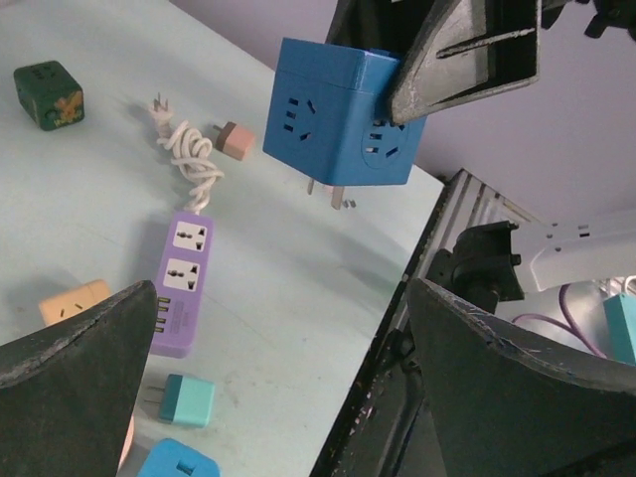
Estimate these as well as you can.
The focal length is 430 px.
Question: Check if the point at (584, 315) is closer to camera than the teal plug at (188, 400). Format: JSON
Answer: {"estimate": false}

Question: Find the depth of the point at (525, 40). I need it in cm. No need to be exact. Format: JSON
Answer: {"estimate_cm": 20}

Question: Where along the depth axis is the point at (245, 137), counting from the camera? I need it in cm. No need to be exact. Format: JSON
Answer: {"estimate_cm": 60}

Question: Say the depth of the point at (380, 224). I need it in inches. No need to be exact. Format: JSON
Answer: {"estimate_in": 25}

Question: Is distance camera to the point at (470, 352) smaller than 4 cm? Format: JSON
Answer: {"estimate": false}

